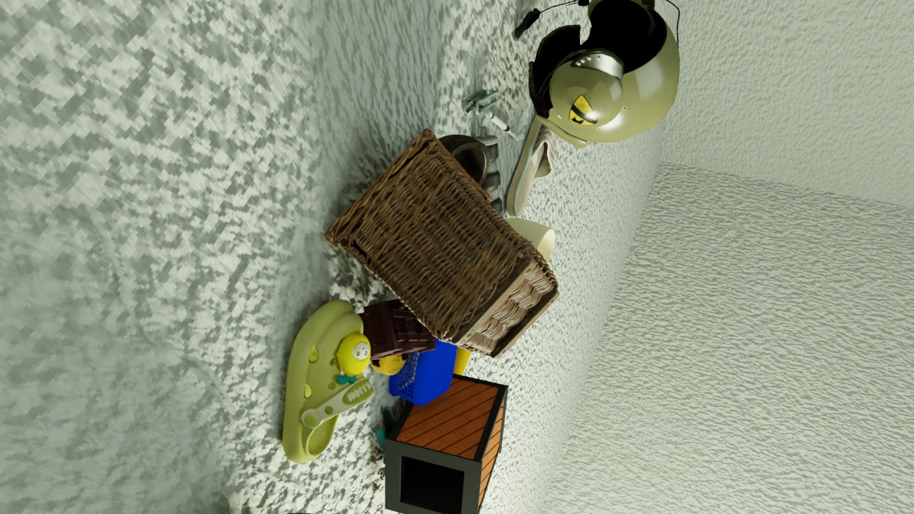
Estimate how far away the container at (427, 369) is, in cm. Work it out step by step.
Opposite edges: (454, 345), (403, 398)
Real span ≈ 10.8 cm
Span in pixels = √((454 - 403)² + (398 - 345)²) = 74 px
Focal length ≈ 660 px
Depth = focal length × real span / span in pixels = 660 × 10.8 / 74 = 96.3 cm
